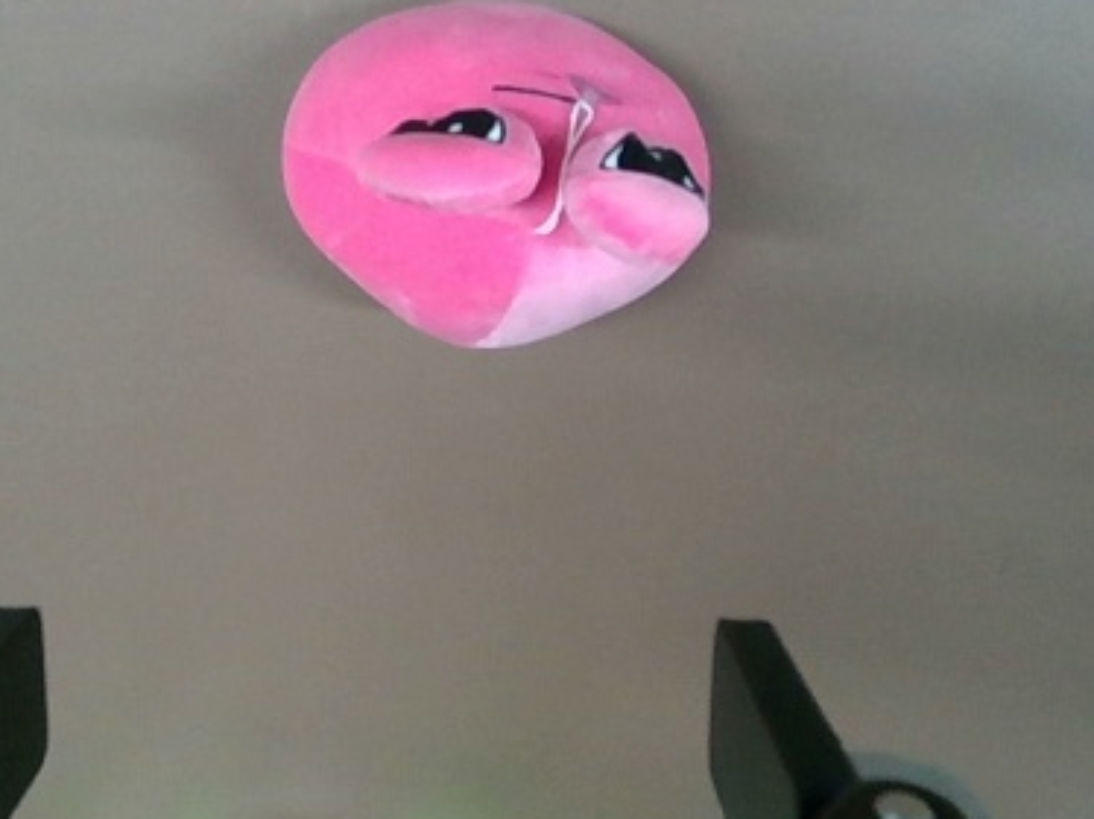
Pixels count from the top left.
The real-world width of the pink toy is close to 16.2 centimetres.
